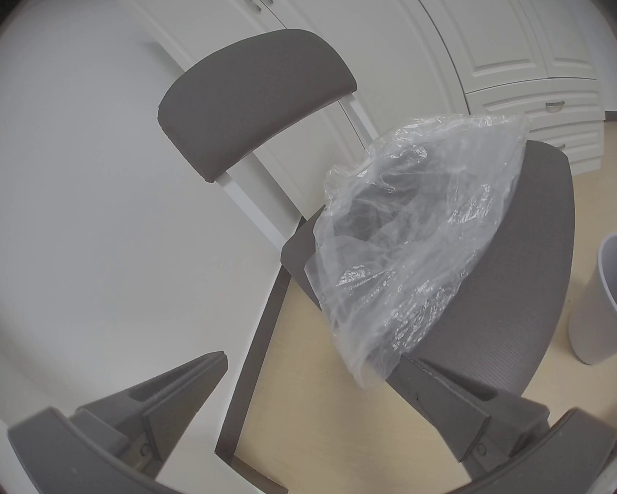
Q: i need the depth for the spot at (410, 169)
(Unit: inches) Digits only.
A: 8.5
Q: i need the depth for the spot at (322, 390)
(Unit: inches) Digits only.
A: 20.2
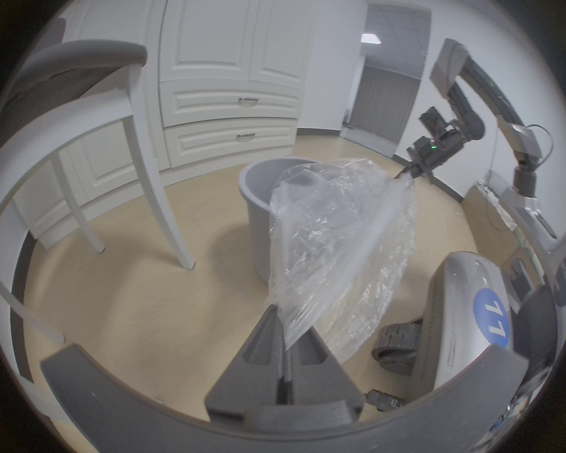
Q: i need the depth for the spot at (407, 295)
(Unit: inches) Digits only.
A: 14.1
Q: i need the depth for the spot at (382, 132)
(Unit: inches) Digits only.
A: 186.2
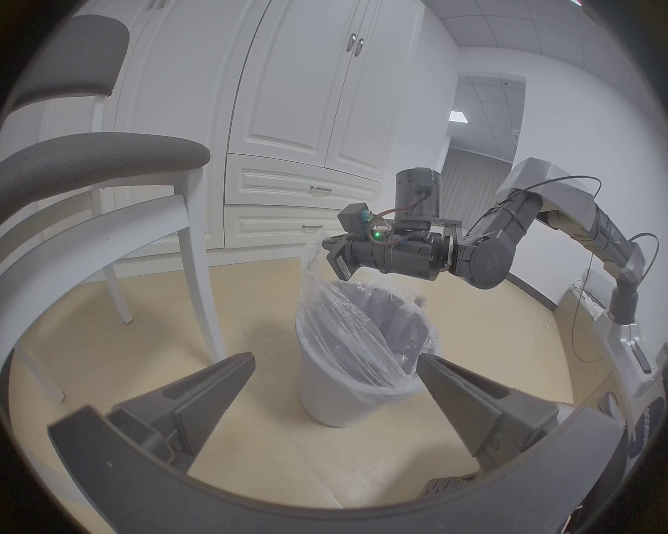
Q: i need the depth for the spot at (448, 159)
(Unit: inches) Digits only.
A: 203.4
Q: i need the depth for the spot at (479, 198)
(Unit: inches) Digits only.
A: 190.5
